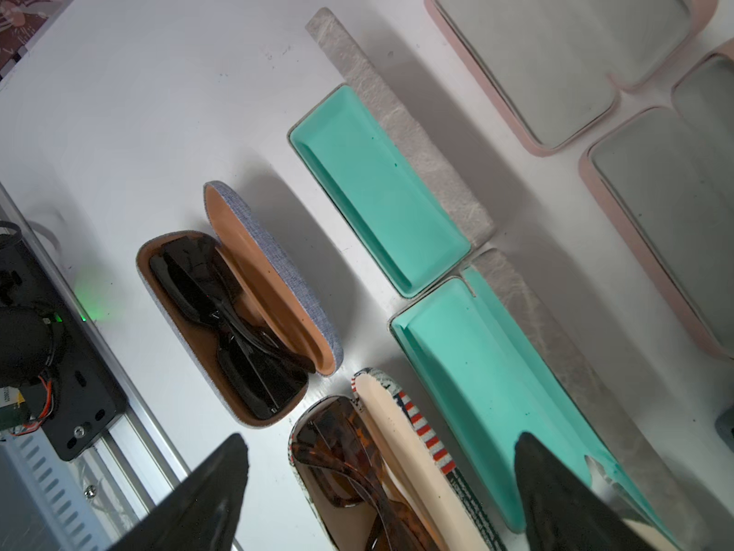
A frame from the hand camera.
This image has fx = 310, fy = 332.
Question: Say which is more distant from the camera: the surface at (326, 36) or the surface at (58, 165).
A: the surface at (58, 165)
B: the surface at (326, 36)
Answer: A

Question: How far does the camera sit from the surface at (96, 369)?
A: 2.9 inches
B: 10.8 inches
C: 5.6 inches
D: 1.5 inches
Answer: B

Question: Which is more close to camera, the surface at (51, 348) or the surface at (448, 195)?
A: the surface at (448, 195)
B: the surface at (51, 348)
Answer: A

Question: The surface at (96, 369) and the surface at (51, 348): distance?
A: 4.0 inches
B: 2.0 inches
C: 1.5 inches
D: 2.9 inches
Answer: C

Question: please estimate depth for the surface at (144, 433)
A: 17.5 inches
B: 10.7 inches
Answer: B

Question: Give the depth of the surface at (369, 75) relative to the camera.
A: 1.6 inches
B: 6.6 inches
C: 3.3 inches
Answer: B

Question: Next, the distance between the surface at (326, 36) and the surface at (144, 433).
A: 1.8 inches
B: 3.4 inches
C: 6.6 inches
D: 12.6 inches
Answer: D

